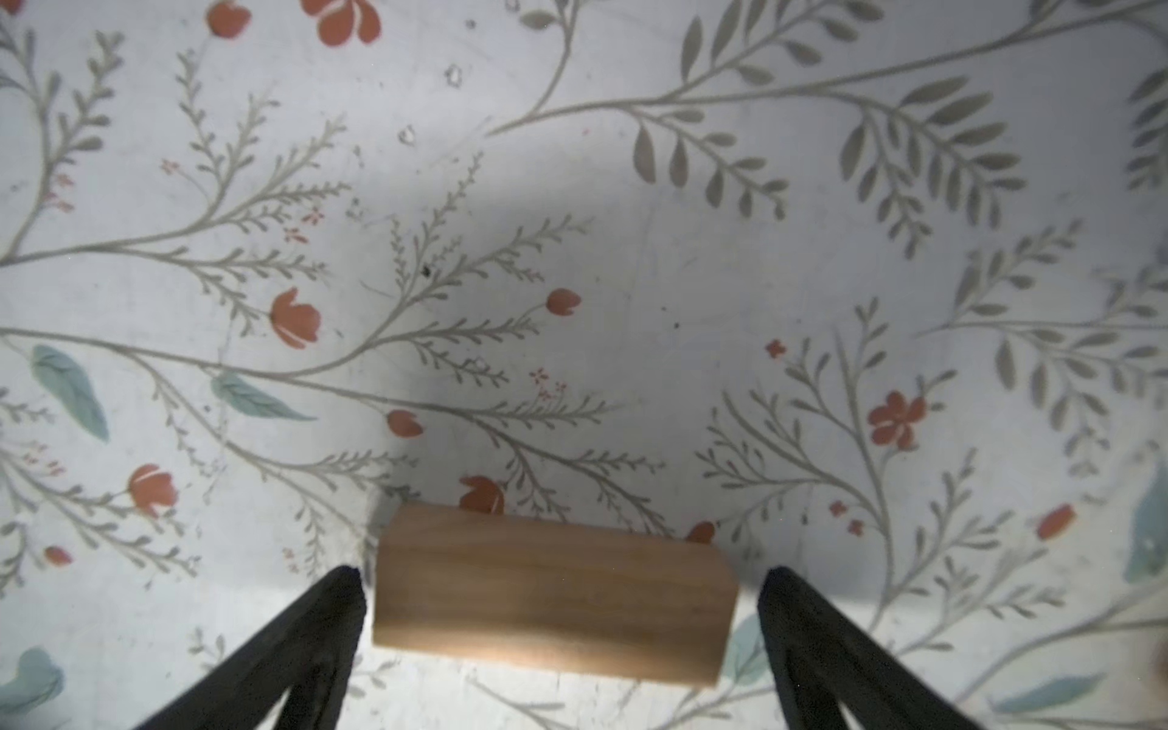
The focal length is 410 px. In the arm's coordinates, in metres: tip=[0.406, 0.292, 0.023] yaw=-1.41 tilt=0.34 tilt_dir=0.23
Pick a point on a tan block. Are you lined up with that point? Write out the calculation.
Tan block: pixel (556, 594)
Spot straight below the gripper: (559, 589)
Error right in the image ≈ 0.000 m
Error up in the image ≈ 0.006 m
Image right, in the arm's axes = (cos(yaw), sin(yaw)) = (cos(-1.41), sin(-1.41)) = (0.160, -0.987)
Image up, in the arm's axes = (-sin(yaw), cos(yaw)) = (0.987, 0.160)
Move = error right × image right + error up × image up = 0.000 × (0.160, -0.987) + 0.006 × (0.987, 0.160) = (0.006, 0.001) m
Target = tip + move = (0.406, 0.292) + (0.006, 0.001) = (0.412, 0.293) m
Length of the move = √(0.006² + 0.001²) = 0.006 m
Lined up (within 0.02 m)? 0.006 < 0.02, so yes
